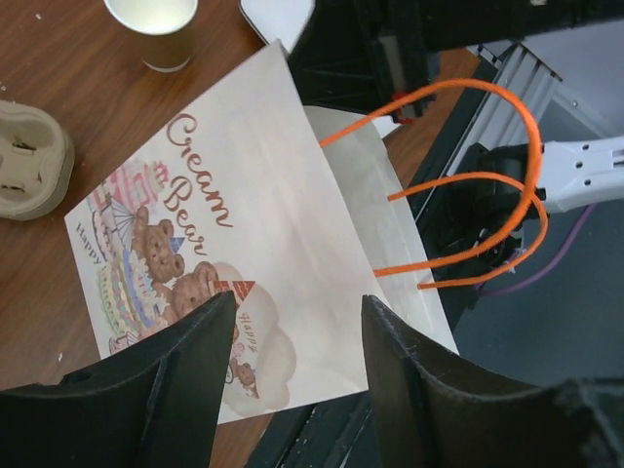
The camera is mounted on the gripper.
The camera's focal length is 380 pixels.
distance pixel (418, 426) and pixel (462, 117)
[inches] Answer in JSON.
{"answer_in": 22.4}
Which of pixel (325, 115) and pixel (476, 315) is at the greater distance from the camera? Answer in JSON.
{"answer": "pixel (476, 315)"}
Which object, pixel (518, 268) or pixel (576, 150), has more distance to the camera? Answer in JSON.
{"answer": "pixel (518, 268)"}
